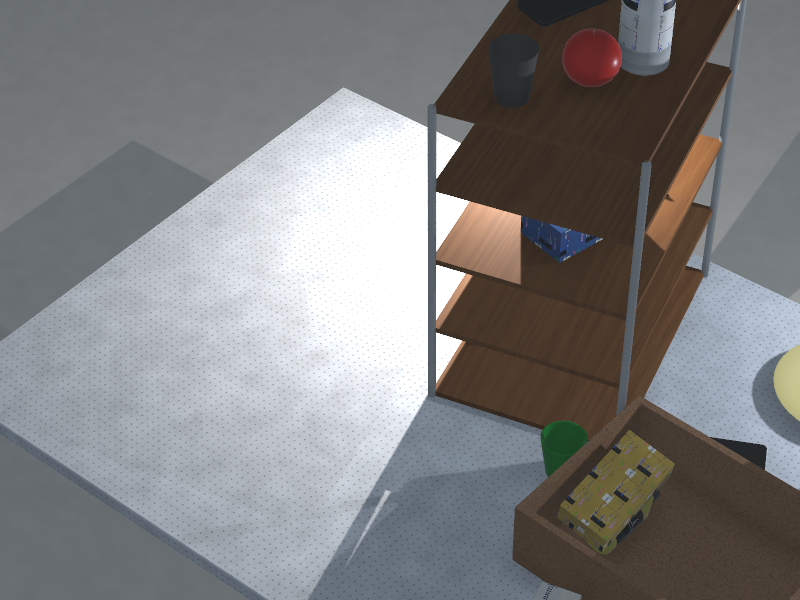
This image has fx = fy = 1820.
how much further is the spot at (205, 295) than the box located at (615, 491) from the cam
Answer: About 47 cm further away.
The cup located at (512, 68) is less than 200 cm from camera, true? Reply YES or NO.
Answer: NO
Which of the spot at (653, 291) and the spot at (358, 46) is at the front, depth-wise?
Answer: The spot at (653, 291).
